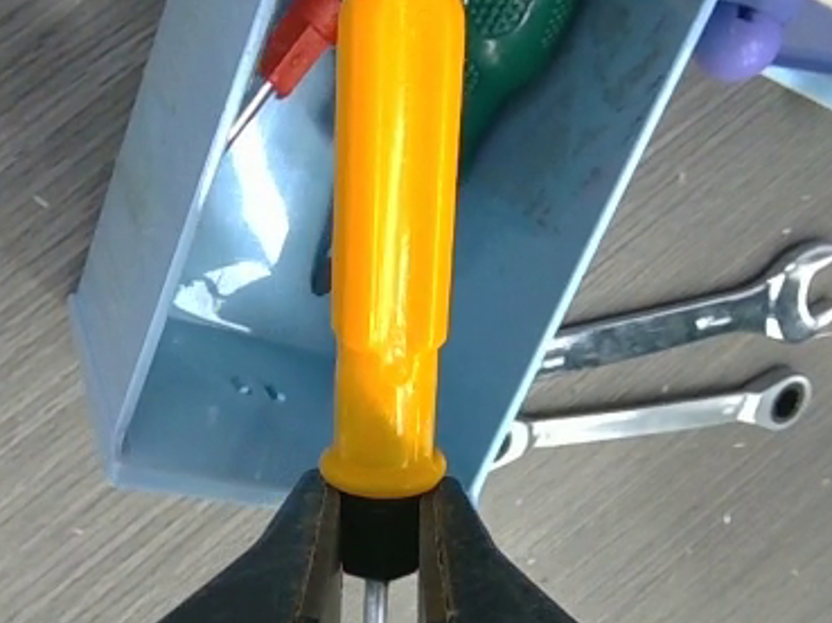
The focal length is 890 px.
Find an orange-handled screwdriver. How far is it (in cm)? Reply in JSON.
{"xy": [400, 21], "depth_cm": 10.8}
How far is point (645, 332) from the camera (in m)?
0.272
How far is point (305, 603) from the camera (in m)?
0.090
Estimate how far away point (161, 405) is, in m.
0.164
